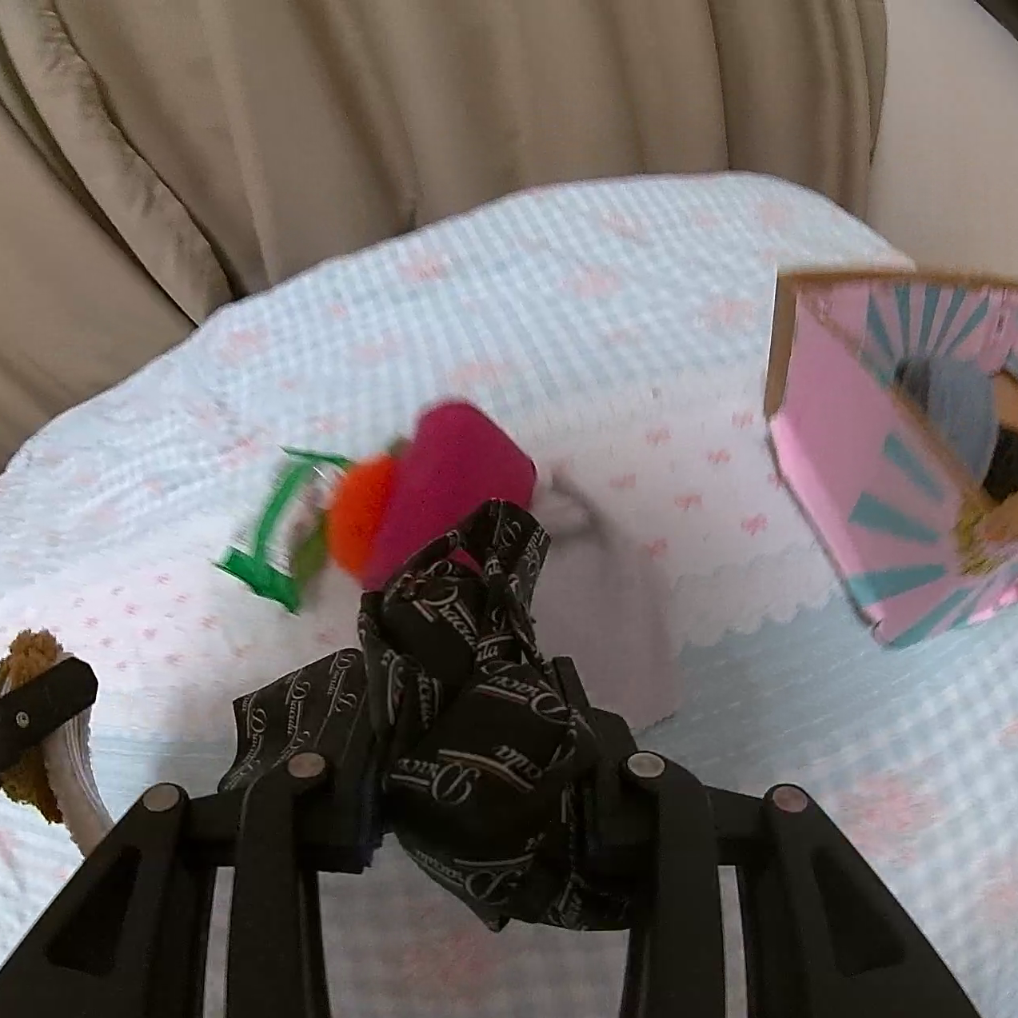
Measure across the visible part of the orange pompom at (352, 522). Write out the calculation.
Real size ≈ 5.8 cm
Opposite edges: (338, 564), (376, 456)
Size in pixels = √((376 − 338)² + (564 − 456)²) = 114 px
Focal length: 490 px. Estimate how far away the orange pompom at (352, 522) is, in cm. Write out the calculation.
Distance = focal length × real size ÷ size in pixels = 490 × 5.8 ÷ 114 = 24.9 cm
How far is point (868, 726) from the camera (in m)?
0.155
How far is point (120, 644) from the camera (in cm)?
30.1
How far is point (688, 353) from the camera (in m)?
0.303
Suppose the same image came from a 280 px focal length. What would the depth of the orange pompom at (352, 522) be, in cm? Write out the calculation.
Distance = focal length × real size ÷ size in pixels = 280 × 5.8 ÷ 114 = 14.2 cm
